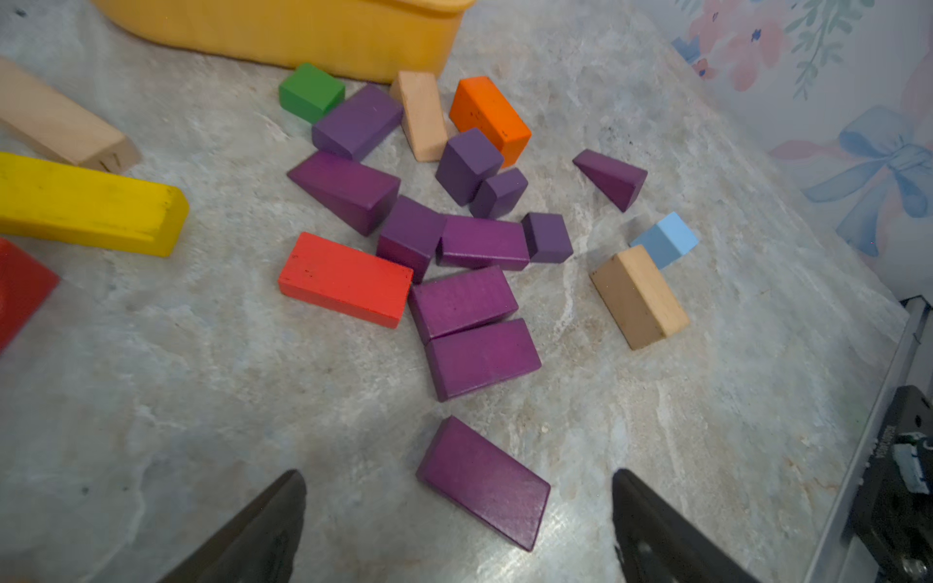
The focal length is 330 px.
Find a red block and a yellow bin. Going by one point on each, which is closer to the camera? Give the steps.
Red block: at (332, 276), depth ≈ 16.3 cm
Yellow bin: at (364, 39), depth ≈ 21.2 cm
Compare the depths: 16.3 < 21.2
Answer: red block
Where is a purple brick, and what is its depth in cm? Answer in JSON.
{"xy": [357, 124], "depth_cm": 20.8}
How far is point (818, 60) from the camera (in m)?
0.433
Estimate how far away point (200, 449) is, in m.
0.131
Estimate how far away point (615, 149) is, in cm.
32.4
